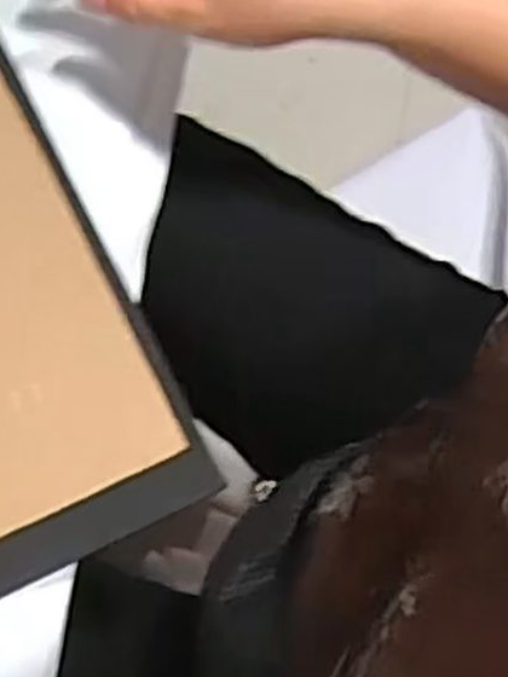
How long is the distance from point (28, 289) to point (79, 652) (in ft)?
0.80

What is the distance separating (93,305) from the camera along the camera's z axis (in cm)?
43.1

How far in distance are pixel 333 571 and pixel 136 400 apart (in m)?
0.11

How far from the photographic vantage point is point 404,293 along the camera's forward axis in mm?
549

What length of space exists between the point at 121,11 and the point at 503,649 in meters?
0.31

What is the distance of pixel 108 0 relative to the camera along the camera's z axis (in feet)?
1.41

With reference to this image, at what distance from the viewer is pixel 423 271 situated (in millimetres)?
581

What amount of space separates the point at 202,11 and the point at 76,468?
205 mm

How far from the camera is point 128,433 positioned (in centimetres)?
41.6

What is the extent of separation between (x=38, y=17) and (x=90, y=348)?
19.0 centimetres

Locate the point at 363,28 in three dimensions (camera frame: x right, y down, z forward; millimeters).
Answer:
(48, -137, 429)

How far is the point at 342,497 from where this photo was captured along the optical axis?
1.461ft

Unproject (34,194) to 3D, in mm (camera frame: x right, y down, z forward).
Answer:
(-103, -68, 446)

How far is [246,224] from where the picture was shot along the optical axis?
53.8 centimetres

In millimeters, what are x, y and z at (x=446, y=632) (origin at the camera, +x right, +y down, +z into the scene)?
(54, 83, 287)

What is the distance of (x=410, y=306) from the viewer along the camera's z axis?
54.5 centimetres

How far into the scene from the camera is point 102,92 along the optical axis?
1.608 feet

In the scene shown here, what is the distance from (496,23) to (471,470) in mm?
216
